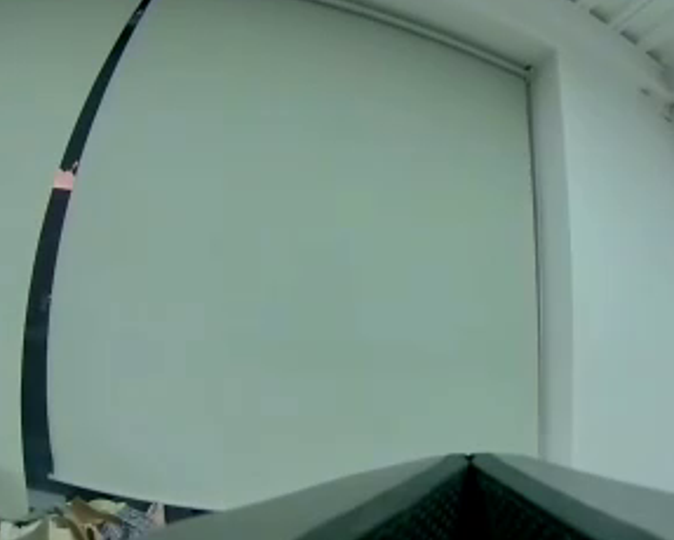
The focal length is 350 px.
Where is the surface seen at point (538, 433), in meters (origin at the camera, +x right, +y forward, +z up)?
(0.721, 1.104, -0.632)

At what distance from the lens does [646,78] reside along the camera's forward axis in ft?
4.165

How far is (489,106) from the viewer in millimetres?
1345

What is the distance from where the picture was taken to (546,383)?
1.117 m

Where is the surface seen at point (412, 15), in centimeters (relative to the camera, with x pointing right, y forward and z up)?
(25.9, 133.8, 112.0)

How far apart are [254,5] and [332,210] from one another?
3.102 ft

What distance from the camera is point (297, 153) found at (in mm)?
1214

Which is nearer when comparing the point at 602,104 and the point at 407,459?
the point at 407,459

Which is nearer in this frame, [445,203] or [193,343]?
[193,343]

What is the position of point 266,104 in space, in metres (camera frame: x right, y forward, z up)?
(-0.269, 1.235, 0.577)

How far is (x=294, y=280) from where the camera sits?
114.3 centimetres

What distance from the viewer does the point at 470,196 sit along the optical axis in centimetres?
125.2

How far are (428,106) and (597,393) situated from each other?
1.292 m

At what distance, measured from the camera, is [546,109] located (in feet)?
4.246

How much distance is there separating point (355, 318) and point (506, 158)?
0.896 m

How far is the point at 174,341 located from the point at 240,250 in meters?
0.339

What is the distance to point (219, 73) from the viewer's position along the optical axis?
1.238 m

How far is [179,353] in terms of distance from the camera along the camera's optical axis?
108.4 centimetres

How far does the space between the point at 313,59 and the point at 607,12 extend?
58.93 inches

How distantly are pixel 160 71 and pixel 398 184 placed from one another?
3.163ft
